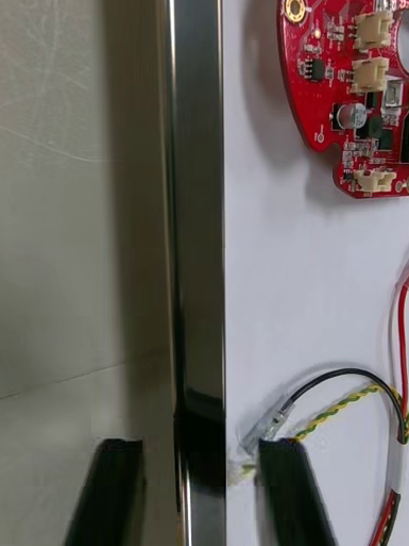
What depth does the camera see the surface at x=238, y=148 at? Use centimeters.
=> 11.7 centimeters from the camera.
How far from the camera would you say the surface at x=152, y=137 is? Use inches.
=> The surface at x=152, y=137 sits about 4.1 inches away.
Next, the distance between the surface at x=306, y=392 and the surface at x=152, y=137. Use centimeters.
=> Straight line: 10.0 centimeters.
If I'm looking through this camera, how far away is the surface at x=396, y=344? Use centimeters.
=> Estimated at 16.3 centimeters.
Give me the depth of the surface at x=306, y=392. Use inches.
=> About 5.8 inches.
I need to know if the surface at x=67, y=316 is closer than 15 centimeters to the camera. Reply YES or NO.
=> YES
